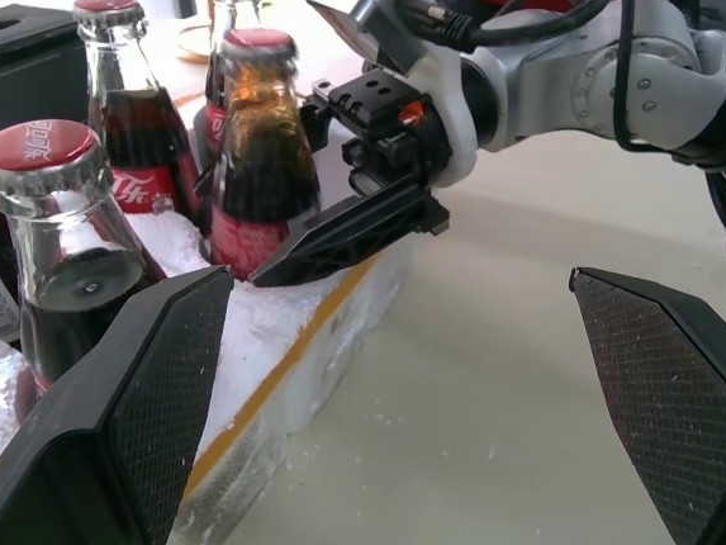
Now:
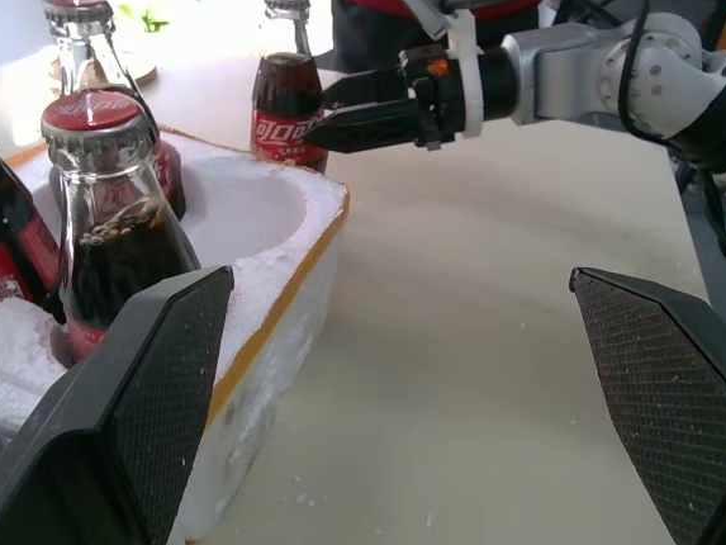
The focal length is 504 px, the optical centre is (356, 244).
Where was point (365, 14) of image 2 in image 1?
[463, 1]
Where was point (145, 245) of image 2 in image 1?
[287, 171]
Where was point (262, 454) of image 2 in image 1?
[348, 376]
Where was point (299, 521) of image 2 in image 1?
[377, 432]
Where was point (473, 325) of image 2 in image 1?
[546, 294]
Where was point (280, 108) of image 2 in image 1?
hidden
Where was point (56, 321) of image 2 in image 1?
[201, 234]
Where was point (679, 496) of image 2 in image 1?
on the gripper
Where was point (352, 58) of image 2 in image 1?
hidden
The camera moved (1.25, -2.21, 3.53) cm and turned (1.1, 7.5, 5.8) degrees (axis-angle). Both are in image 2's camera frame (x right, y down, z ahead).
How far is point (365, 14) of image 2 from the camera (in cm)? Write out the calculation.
Same point in image 1: (463, 1)
Lens distortion: small
Without the rotation = (463, 1) rotated by (-1.1, -7.5, -5.8) degrees = (371, 10)
Parallax in x = 371 − 365 = 6 px, too small to triangulate
Depth ≈ 86.1 cm
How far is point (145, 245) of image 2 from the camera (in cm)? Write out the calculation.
Same point in image 1: (287, 171)
Lens distortion: small
Without the rotation = (287, 171) rotated by (-1.1, -7.5, -5.8) degrees = (212, 190)
Parallax in x = 212 − 145 = 67 px
Pixels from centre = 212 − 356 = -144 px
Depth = (focal length × move right − pixels from centre × move ahead) ÷ parallax = (504 × 1.25 − (-144) × 3.53) ÷ 67 = (630 − (-508.32)) ÷ 67 = 1138.32 ÷ 67 = 17.0 cm
